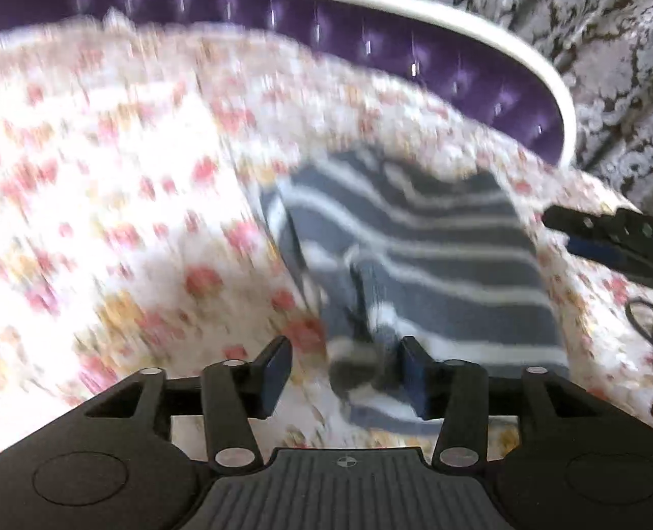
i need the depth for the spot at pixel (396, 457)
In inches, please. I'd estimate 2.4 in.
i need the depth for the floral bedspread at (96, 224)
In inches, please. I'd estimate 8.9 in.
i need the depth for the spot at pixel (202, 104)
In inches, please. I'd estimate 13.1 in.
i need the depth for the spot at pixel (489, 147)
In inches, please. I'd estimate 21.9 in.
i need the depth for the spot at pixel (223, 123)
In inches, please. I'd estimate 12.5 in.
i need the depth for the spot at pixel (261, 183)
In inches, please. I'd estimate 11.2 in.
